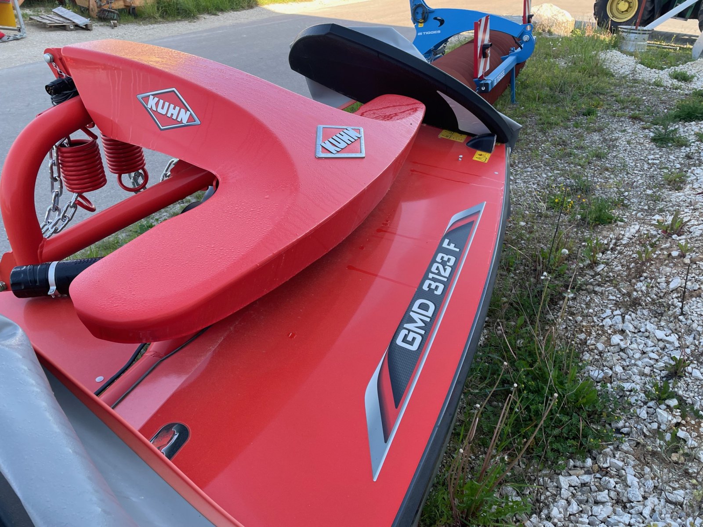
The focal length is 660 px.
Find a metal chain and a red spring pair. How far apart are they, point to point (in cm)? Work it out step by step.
Metal chain: pixel (55, 208), depth ~ 183.5 cm
Red spring pair: pixel (91, 165), depth ~ 188.5 cm
Offset across the image ~ 15.1 cm
Depth offset = 188.5 - 183.5 = 5.0 cm
Total distance = sqrt(offset across the image**2 + depth offset**2) = sqrt(15.1**2 + 5.0**2) = 15.9 cm
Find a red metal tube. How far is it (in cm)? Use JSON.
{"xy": [125, 212], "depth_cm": 181.8}
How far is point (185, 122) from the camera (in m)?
1.63
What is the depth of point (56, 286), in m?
1.54
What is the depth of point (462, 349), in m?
1.46
